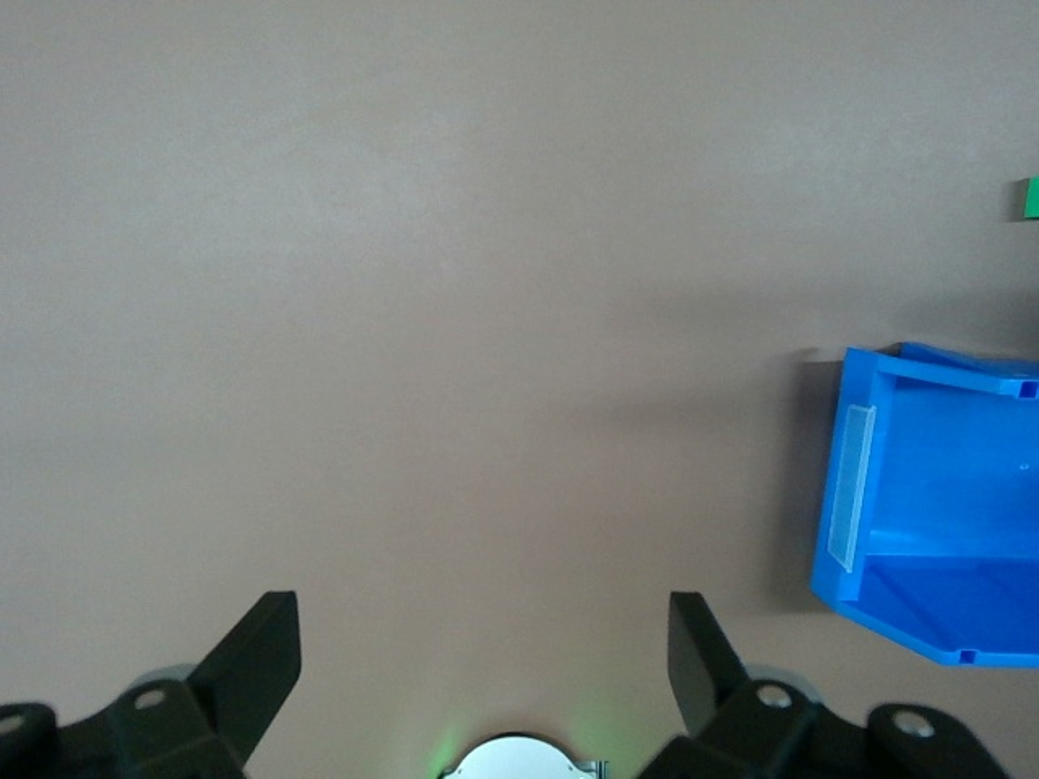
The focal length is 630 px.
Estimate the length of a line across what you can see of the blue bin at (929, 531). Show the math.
True span ~ 26.7 cm
Opposite edges: (925, 346), (925, 654)
Span in pixels = 654 - 346 = 308 px
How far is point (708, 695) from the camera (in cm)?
11.7
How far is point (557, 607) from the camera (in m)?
0.667
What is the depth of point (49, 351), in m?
0.614
